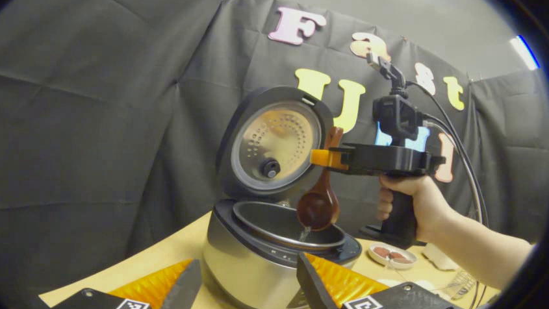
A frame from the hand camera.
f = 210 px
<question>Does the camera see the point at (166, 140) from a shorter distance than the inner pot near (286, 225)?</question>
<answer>nope</answer>
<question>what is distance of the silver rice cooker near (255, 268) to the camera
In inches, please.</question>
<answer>8.9in</answer>
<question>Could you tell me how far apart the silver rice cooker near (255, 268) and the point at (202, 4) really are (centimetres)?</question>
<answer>127.5cm</answer>
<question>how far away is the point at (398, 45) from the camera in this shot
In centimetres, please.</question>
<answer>97.0cm</answer>
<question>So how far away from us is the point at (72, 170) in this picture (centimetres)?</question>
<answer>39.1cm</answer>
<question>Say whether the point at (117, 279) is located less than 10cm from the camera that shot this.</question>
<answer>nope</answer>
